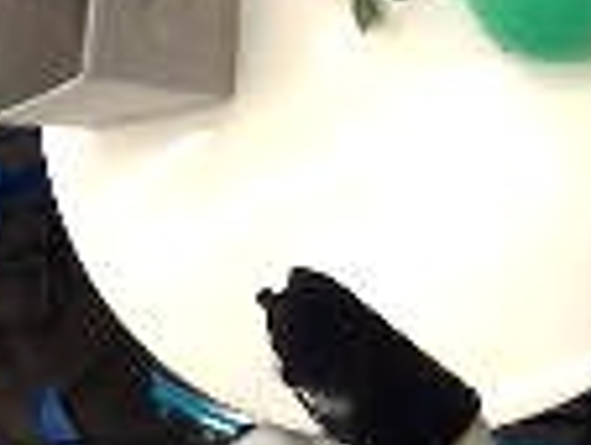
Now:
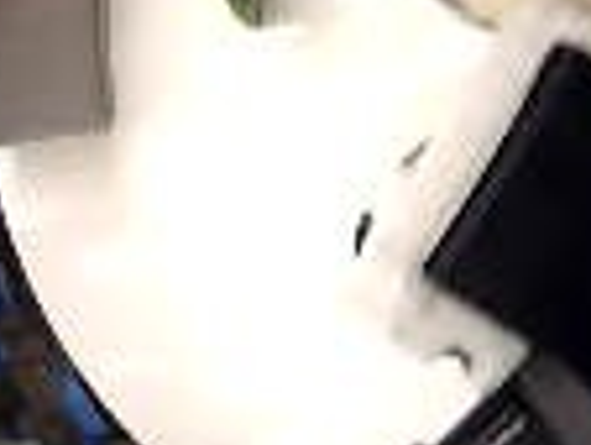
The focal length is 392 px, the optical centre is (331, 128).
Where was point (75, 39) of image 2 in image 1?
[219, 33]
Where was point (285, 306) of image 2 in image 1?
[370, 186]
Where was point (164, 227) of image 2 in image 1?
[276, 157]
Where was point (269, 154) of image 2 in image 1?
[366, 96]
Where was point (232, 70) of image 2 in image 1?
[343, 53]
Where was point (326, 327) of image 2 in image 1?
[398, 191]
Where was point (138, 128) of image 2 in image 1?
[258, 104]
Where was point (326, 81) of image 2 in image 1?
[402, 55]
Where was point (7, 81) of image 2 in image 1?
[182, 49]
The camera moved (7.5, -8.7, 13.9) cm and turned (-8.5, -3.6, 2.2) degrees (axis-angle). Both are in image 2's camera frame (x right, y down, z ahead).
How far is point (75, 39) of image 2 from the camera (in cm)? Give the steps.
Same point in image 1: (219, 33)
Lens distortion: too large to triangulate
Estimated depth ≈ 22.5 cm
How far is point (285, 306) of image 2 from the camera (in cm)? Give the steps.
Same point in image 1: (370, 186)
Lens distortion: too large to triangulate
Estimated depth ≈ 17.7 cm
